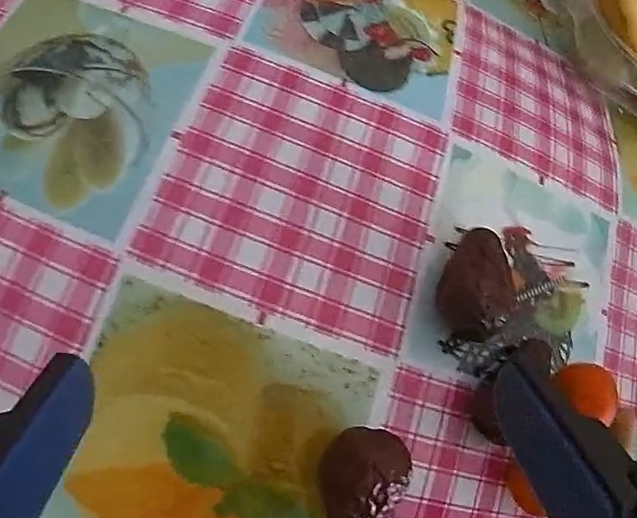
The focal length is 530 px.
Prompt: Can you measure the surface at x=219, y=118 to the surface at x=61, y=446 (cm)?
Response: approx. 18.2cm

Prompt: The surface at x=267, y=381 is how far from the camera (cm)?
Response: approx. 20.2cm

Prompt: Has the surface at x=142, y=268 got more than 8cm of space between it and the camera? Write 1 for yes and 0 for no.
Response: 1

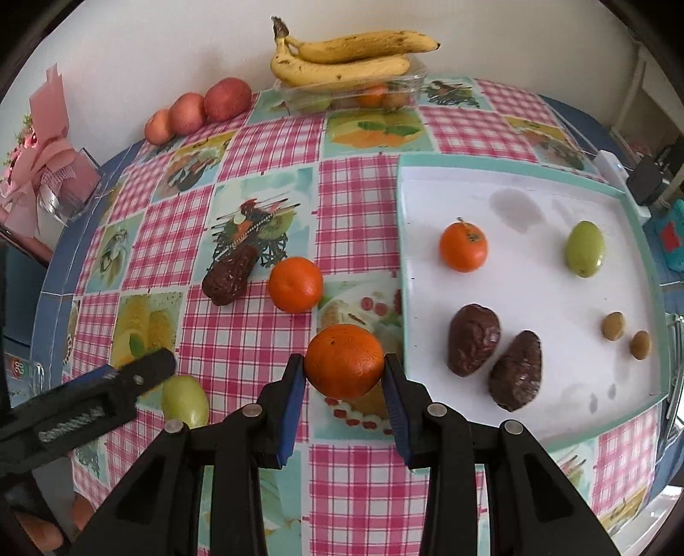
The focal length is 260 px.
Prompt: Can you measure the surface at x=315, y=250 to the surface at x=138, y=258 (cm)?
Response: approx. 22.4cm

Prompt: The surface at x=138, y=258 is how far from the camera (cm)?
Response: approx. 24.3cm

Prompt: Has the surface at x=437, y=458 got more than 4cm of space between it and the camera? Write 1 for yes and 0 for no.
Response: 1

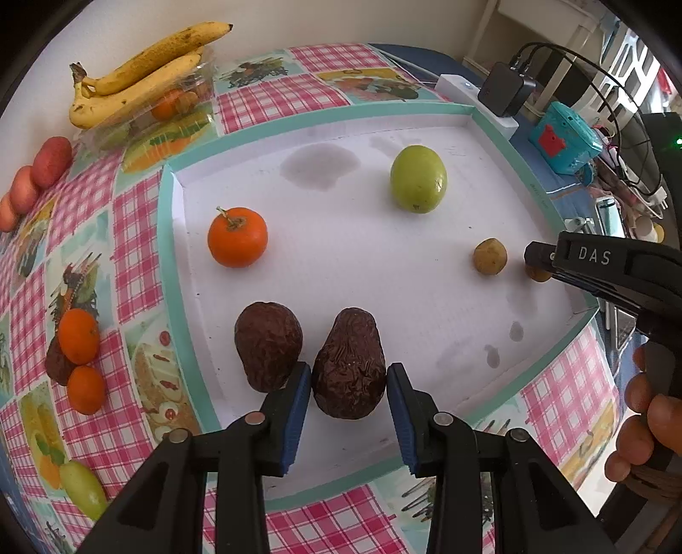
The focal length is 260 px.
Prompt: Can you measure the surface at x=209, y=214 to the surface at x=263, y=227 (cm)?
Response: approx. 5.8cm

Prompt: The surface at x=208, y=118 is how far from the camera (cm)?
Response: approx. 18.8cm

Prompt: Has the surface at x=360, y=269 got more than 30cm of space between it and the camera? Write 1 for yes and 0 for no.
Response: 0

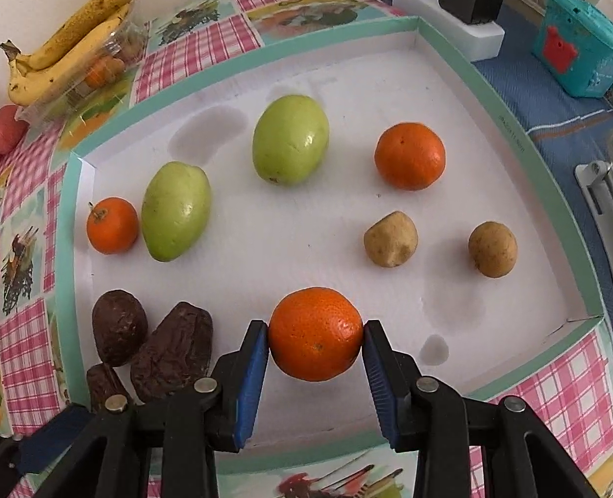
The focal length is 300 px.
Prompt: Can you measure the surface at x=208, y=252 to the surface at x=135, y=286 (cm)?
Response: approx. 5.5cm

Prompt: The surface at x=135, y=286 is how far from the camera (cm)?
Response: approx. 16.1cm

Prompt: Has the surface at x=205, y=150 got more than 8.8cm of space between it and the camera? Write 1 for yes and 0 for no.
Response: 1

